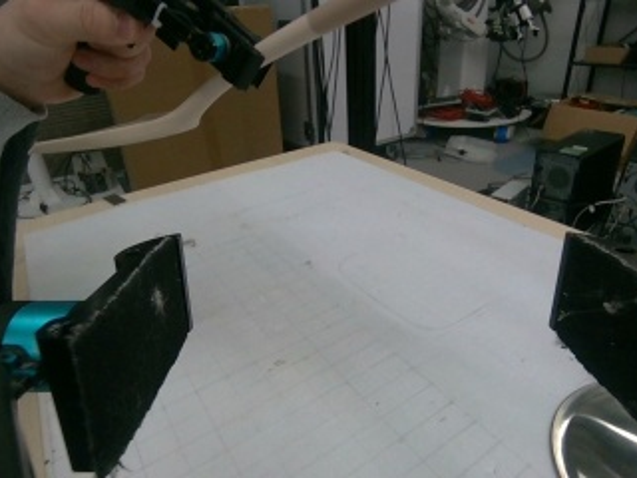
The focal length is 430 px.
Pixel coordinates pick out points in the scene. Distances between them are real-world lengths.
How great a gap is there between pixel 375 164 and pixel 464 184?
6.169 feet

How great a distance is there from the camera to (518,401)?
0.960 feet

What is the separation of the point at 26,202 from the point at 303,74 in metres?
1.62

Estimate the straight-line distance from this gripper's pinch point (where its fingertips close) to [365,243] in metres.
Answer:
0.39

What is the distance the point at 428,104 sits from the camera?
3.30m

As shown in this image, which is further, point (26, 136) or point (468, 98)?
point (468, 98)

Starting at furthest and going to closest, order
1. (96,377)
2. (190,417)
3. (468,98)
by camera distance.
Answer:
(468,98) > (190,417) > (96,377)

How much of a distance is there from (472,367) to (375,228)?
0.785ft

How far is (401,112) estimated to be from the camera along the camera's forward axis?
288.5 cm

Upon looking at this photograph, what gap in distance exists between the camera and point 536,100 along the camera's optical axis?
3302 millimetres

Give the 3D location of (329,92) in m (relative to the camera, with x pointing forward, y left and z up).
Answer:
(1.838, -0.048, 0.623)

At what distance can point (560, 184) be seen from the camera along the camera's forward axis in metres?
1.67

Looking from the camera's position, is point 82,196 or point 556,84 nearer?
point 82,196

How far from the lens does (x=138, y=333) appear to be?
7.5 cm

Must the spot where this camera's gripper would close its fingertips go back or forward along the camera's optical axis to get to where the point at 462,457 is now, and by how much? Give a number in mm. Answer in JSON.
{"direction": "forward", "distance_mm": 148}

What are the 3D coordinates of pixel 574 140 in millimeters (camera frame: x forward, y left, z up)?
(1794, -1076, 415)

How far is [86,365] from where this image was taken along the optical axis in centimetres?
6.1

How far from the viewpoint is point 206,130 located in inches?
80.01

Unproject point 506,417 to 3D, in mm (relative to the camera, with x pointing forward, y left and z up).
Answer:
(283, -124, -118)

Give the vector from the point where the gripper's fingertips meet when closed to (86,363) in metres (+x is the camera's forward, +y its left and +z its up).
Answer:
(-0.051, 0.043, -0.011)

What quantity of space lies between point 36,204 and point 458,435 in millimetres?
2437

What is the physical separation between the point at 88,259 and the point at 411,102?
2721 millimetres

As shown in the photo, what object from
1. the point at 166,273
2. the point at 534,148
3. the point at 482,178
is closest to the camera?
the point at 166,273

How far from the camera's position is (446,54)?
3.35 meters

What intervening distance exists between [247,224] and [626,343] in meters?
0.52

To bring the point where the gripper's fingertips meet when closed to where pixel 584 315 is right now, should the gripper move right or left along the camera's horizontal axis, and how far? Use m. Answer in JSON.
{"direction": "right", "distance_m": 0.040}

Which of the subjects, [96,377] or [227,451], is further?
[227,451]
